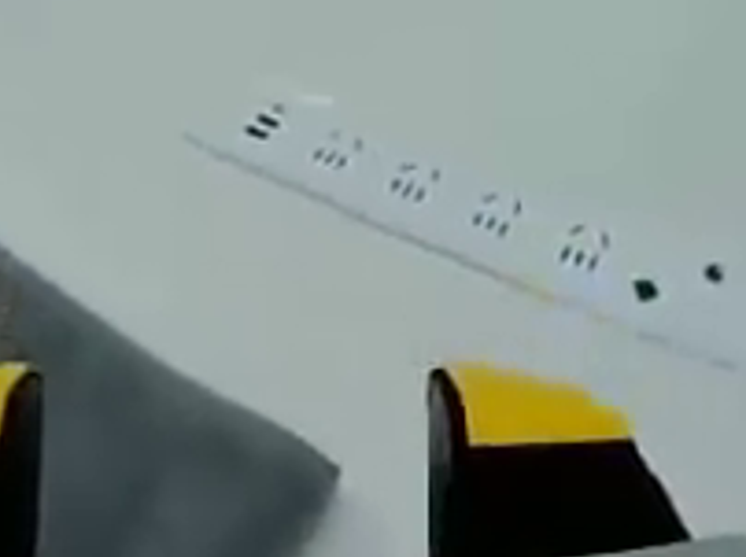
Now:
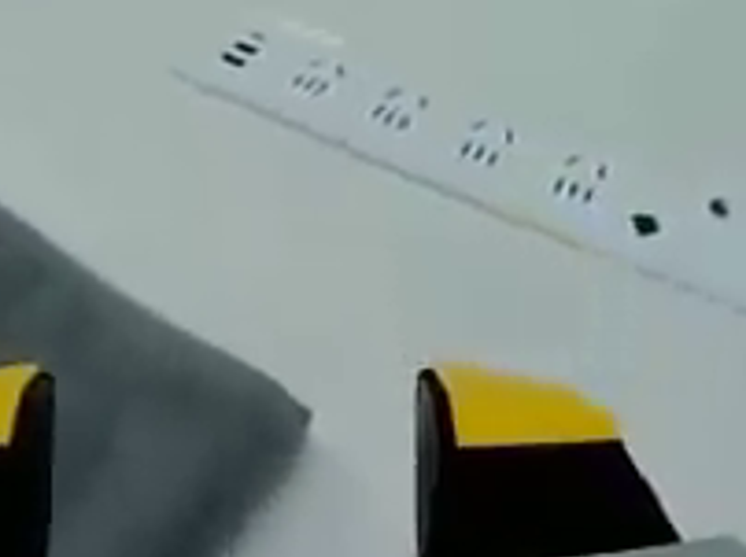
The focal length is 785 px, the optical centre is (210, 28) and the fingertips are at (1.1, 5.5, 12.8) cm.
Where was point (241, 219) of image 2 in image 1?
[267, 288]
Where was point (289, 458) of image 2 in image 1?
[319, 514]
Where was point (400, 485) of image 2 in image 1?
[415, 493]
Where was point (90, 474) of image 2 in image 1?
[128, 530]
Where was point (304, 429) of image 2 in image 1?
[333, 485]
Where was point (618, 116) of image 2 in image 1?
[619, 170]
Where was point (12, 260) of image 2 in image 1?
[50, 325]
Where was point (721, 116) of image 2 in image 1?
[721, 168]
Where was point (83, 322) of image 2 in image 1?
[119, 386]
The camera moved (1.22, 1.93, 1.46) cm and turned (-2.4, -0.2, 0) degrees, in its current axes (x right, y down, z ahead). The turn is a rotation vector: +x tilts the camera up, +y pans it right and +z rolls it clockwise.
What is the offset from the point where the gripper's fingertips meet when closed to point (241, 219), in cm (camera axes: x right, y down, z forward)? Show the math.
In image 1: (267, 288)
Lens distortion: too large to triangulate
Estimated depth ≈ 29.4 cm
Right of the camera ≈ 1.2 cm
Down from the camera ≈ 7.3 cm
Offset = (right, down, depth) − fingertips = (1.2, 7.3, 29.4) − (1.1, 5.5, 12.8) = (0.1, 1.8, 16.6) cm
Is that point where the fingertips would close? no
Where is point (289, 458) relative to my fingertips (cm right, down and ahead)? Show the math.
In image 1: (319, 514)
Lens distortion: too large to triangulate
Estimated depth ≈ 20.9 cm
Right of the camera ≈ 2.4 cm
Down from the camera ≈ 12.9 cm
Offset = (right, down, depth) − fingertips = (2.4, 12.9, 20.9) − (1.1, 5.5, 12.8) = (1.3, 7.4, 8.1) cm
Is that point where the fingertips would close? no
